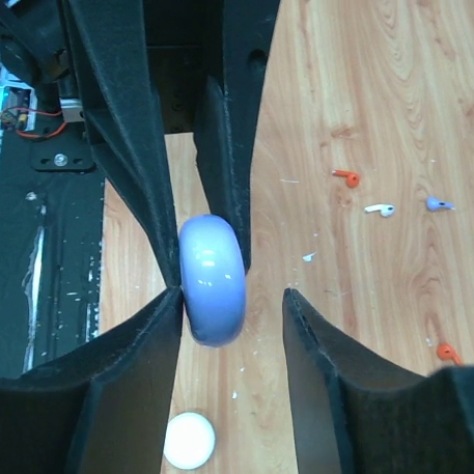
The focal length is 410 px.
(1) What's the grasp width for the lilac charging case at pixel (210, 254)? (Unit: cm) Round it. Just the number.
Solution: 2
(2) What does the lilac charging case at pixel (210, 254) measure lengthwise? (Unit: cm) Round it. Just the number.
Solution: 5
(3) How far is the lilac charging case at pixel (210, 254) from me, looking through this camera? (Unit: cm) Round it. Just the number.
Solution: 14
